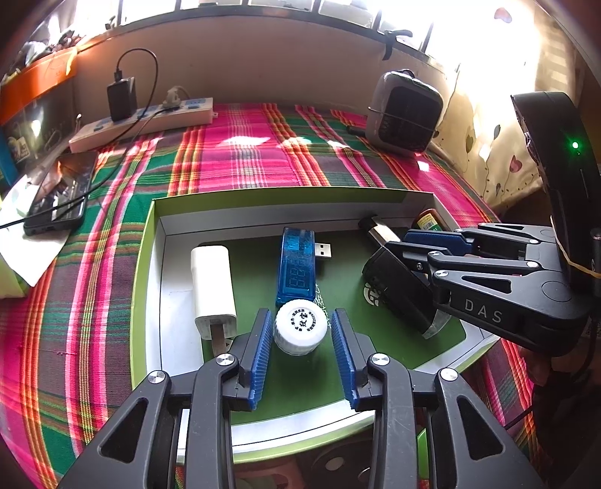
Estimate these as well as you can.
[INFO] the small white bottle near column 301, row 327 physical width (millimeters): 27
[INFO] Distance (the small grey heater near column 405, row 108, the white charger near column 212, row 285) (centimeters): 35
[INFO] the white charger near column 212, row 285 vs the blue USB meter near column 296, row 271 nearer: white charger
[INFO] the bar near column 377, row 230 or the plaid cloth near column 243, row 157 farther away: plaid cloth
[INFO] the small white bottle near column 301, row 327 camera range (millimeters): 111
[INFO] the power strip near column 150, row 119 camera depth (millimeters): 241
